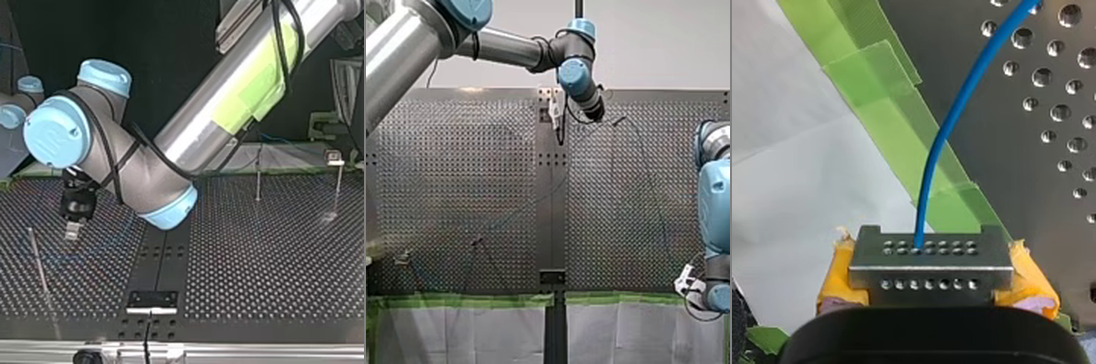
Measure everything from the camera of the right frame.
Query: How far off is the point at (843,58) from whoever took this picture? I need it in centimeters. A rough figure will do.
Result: 22 cm
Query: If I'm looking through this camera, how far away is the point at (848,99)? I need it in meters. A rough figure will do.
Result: 0.23 m
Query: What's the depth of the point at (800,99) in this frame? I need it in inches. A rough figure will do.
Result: 10 in
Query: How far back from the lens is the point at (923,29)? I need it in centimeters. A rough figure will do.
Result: 20 cm
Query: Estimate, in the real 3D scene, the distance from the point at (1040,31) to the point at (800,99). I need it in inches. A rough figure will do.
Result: 5 in
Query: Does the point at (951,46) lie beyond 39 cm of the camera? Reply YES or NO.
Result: NO
